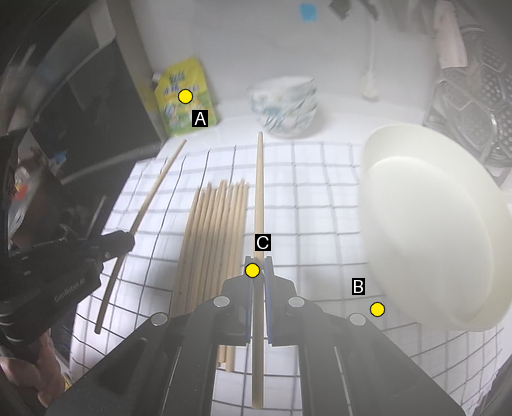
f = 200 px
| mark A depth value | 35.4 centimeters |
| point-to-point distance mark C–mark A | 41.5 centimeters |
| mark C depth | 10.7 centimeters |
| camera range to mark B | 16.1 centimeters |
